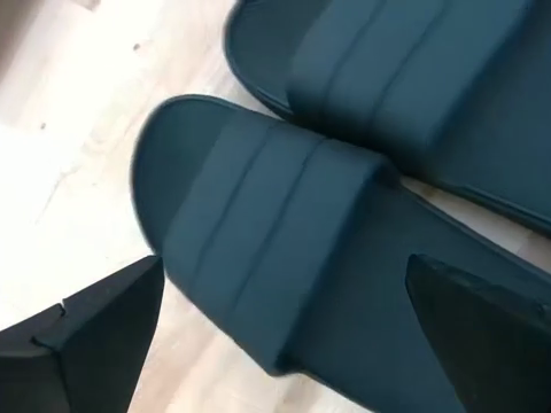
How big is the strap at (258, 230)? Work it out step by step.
True size ≈ 8.3 cm
Edge pixels: (214, 322), (307, 132)
Size in pixels = √((307 - 214)² + (322 - 132)²) = 212 px
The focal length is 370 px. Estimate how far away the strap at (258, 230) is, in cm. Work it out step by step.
Depth = focal length × true size / size in pixels = 370 × 8.3 / 212 = 14.5 cm
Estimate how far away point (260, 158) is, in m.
0.15
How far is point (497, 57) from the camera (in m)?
0.12
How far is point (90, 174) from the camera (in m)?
0.24
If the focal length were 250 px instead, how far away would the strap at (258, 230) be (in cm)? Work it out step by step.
Depth = focal length × true size / size in pixels = 250 × 8.3 / 212 = 9.8 cm
